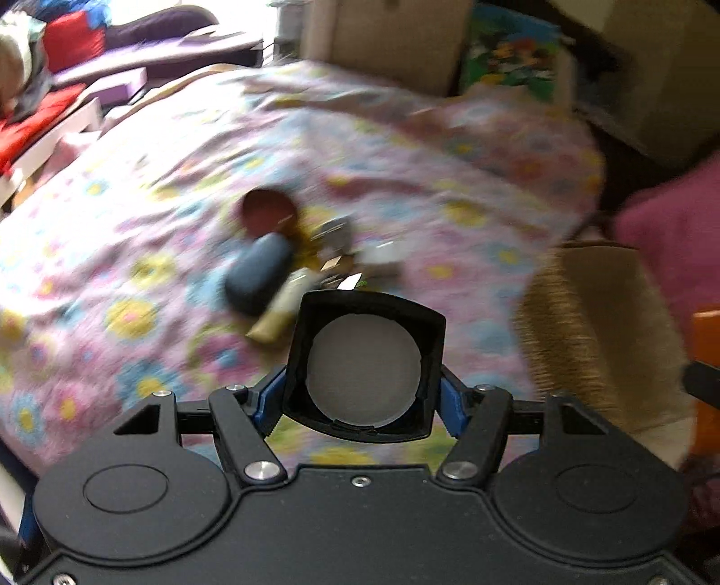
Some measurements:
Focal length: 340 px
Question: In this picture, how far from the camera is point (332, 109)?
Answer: about 57 cm

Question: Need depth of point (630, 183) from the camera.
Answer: about 55 cm

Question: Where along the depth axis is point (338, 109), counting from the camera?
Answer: about 58 cm

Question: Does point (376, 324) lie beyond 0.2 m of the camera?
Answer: nope

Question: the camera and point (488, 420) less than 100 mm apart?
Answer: yep

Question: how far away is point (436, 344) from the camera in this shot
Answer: about 13 cm

